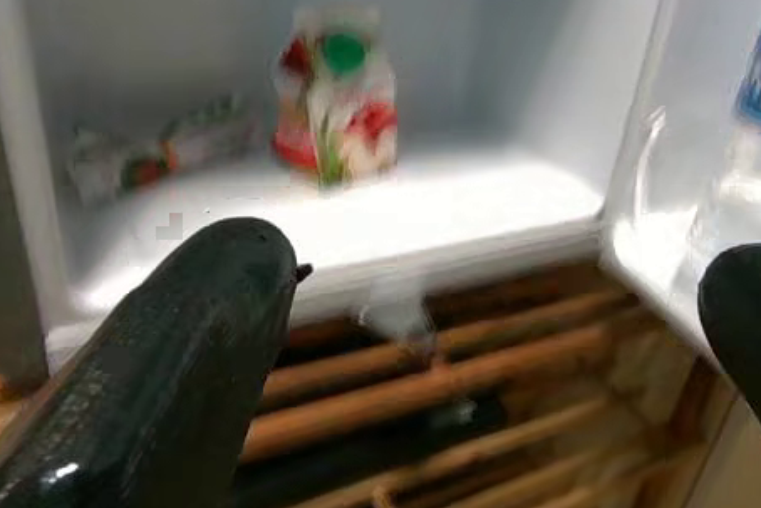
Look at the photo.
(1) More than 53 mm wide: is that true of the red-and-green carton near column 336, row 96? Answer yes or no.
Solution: Yes
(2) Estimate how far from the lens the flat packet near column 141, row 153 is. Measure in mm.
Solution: ~429 mm
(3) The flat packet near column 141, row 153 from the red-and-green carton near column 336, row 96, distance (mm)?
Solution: ~129 mm
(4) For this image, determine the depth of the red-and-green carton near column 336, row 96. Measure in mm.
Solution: ~445 mm
